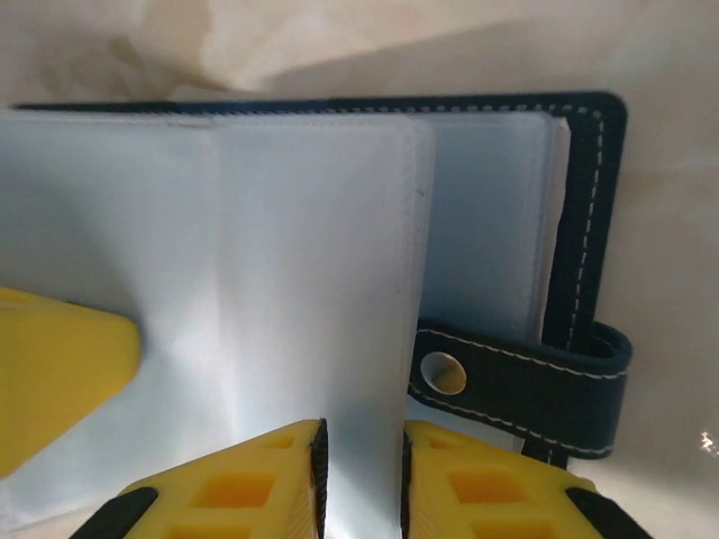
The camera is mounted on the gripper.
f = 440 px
Which is the far one, pixel (266, 101) or pixel (404, 273)?
A) pixel (266, 101)
B) pixel (404, 273)
A
Need to know if pixel (90, 115) is further from the camera than pixel (6, 395).
A) Yes
B) No
A
Is pixel (322, 25) further away from the camera than pixel (198, 481)?
A) No
B) Yes
B
Pixel (125, 149) is how far from the camera?
A) 3.7 centimeters
B) 6.5 centimeters
C) 2.1 centimeters
D) 11.5 centimeters
D
What distance is there between pixel (266, 101) and pixel (6, 395)?
A) 8.3 centimeters
B) 2.5 centimeters
C) 4.5 centimeters
A
How far off is pixel (125, 149) from pixel (322, 25)?
A) 6.0 centimeters
B) 9.4 centimeters
A
